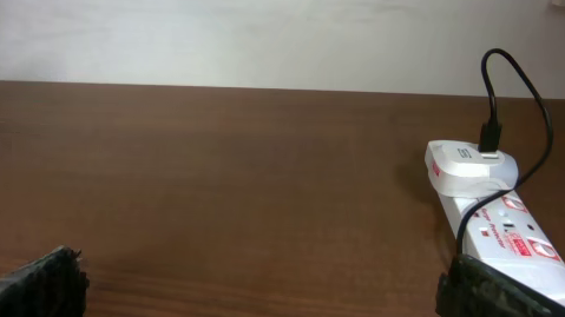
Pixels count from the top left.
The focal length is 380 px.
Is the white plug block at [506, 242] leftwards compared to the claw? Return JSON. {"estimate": false}
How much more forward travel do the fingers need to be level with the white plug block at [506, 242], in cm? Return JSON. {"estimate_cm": 16.2}
